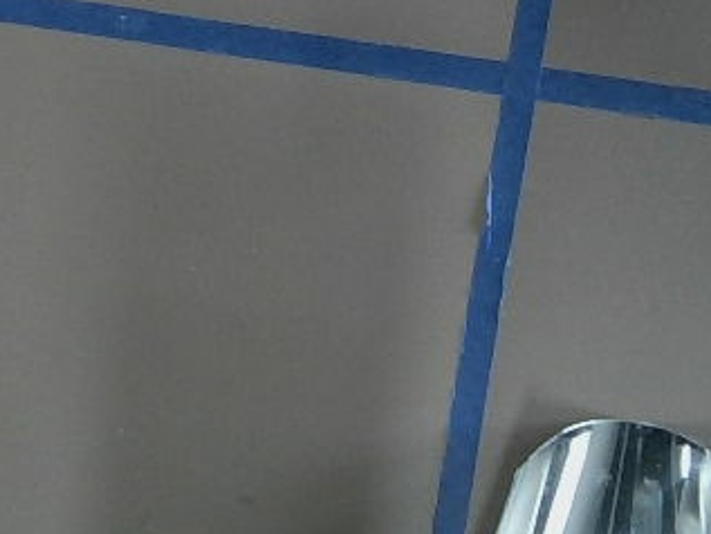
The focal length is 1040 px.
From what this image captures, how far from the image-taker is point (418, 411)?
316 mm

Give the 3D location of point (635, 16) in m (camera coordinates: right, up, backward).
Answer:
(0.082, 0.073, -0.298)

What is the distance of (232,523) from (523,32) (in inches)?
6.85

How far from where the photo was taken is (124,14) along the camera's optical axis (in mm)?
319

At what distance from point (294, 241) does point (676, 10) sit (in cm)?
13.2

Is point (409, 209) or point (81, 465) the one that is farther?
point (81, 465)

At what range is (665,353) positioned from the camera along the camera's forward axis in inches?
11.99

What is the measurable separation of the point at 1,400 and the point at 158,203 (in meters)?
0.080

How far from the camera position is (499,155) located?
1.006 feet

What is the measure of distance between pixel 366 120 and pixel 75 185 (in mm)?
93

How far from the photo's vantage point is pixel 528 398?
0.311 meters

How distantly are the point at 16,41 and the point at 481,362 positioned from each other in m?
0.175

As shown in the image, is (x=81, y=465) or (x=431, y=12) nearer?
(x=431, y=12)

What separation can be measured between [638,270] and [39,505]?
0.199 metres

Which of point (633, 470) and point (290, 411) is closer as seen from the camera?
point (633, 470)

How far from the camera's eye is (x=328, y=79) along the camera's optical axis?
0.312 m

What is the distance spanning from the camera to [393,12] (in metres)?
0.308

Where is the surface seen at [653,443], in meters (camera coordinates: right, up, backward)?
(0.086, -0.050, -0.297)

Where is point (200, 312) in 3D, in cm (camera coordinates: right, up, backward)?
(-4.8, -1.4, -32.3)

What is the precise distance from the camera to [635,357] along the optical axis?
0.306 metres

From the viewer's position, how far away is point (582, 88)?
0.302m
